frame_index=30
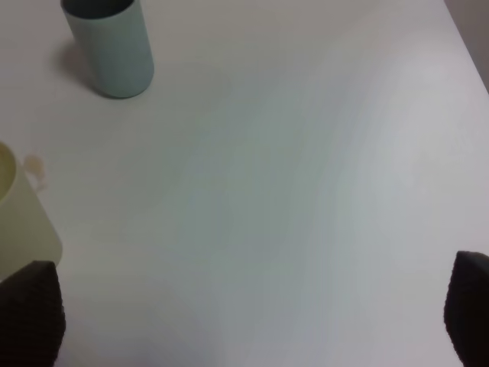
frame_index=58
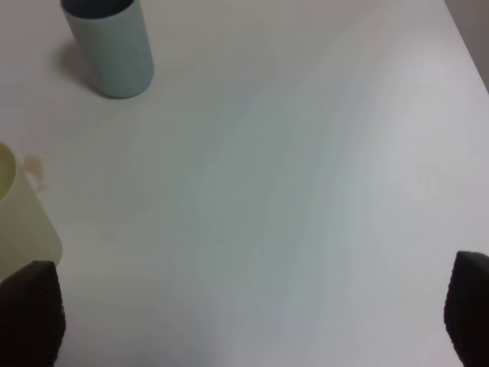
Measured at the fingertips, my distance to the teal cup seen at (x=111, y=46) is 0.347 m.
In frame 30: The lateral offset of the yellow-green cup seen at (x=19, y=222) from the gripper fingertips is 0.144 m to the left.
